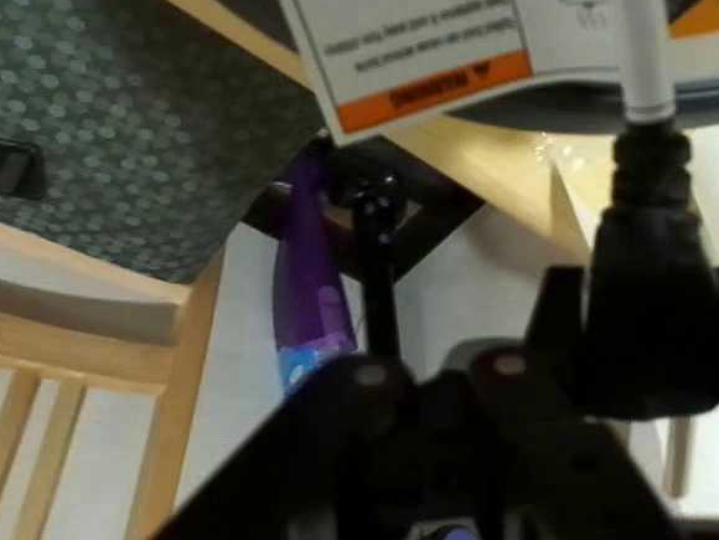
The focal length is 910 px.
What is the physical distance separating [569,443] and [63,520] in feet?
3.122

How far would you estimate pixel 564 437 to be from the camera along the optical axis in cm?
10.3

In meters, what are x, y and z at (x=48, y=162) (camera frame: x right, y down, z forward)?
(-0.287, -0.102, 0.897)

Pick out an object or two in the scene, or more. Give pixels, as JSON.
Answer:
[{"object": "black cable", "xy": [653, 193]}]

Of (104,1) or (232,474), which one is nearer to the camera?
(232,474)

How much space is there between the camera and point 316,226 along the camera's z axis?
1442mm

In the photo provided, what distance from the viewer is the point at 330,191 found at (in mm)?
1503

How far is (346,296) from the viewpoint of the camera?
1.335m

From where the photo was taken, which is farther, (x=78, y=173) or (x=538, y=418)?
(x=78, y=173)

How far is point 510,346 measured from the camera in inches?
5.23

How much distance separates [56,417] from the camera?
1.004m

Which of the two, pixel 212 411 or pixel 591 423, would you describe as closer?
pixel 591 423

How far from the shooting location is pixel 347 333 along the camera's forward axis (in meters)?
1.272

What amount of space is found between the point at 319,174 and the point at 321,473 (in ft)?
4.562

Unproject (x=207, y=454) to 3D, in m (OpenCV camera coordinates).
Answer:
(-0.185, 0.229, 1.178)

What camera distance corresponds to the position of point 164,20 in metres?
0.783

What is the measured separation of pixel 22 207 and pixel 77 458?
268 millimetres

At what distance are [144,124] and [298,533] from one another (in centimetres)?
80.7
